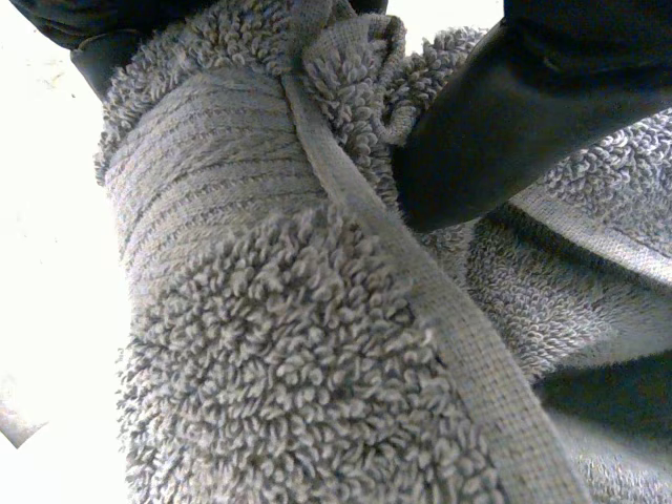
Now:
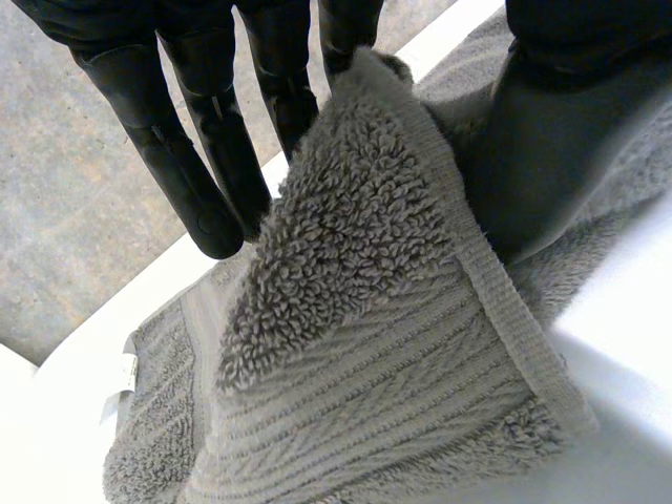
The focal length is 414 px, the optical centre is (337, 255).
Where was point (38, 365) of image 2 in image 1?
[17, 446]
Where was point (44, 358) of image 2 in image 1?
[24, 439]
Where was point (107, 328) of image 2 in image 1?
[96, 424]
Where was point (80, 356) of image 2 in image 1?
[60, 450]
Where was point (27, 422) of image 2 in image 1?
out of view
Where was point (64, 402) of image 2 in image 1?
out of view
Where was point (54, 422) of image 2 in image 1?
out of view
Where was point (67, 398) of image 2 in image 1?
out of view
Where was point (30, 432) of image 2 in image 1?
out of view
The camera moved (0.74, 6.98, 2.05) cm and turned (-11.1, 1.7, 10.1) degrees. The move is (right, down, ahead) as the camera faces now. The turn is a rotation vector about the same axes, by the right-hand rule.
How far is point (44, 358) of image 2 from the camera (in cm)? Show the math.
Same point in image 1: (24, 439)
Lens distortion: small
Without the rotation = (24, 439) rotated by (11.1, -1.7, -10.1) degrees = (58, 401)
Parallax in y = 401 − 358 = 43 px
Pixels from centre = 401 − 255 = 146 px
Depth = (focal length × move down − pixels from centre × move ahead) ÷ parallax = (414 × 6.98 − 146 × 2.05) ÷ 43 = (2889.72 − 299.3) ÷ 43 = 2590.42 ÷ 43 = 60.2 cm
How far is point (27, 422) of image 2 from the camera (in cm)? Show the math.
Same point in image 1: out of view, so can't triangulate
Estimated depth ≈ 45.2 cm
